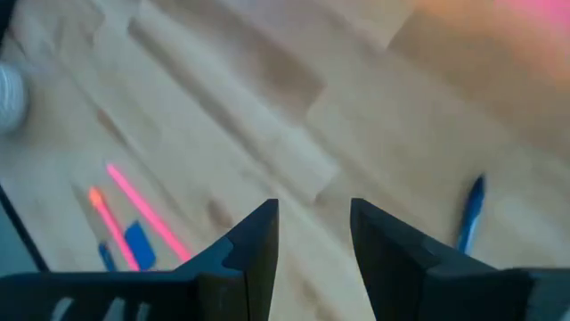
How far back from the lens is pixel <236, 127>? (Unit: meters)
0.256
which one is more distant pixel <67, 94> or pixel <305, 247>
pixel <67, 94>
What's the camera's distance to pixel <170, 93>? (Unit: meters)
0.287
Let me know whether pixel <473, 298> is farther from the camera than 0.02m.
Yes.
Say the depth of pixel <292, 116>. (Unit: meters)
0.234
